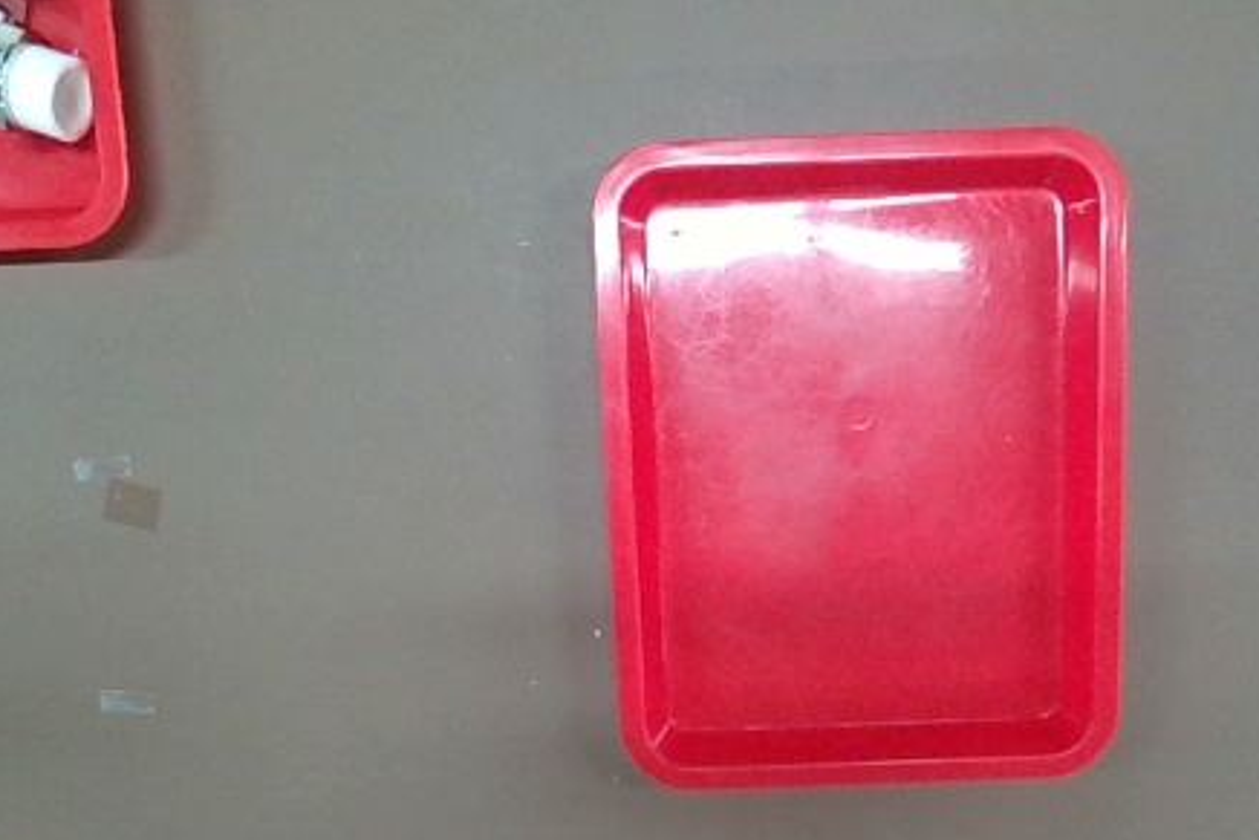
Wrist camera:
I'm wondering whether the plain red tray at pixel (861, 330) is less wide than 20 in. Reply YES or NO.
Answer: YES.
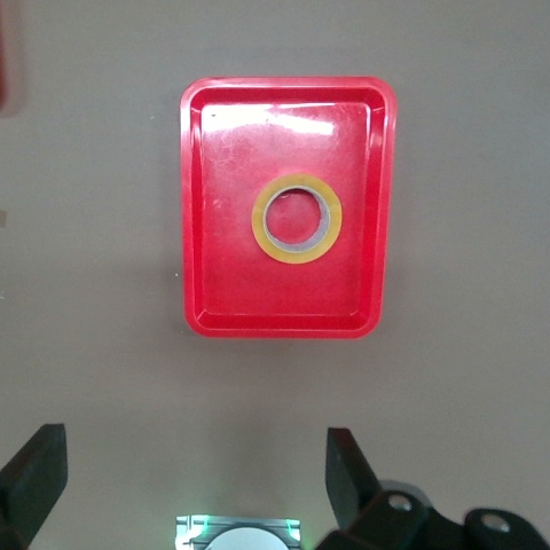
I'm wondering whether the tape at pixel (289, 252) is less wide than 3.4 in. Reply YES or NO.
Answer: NO.
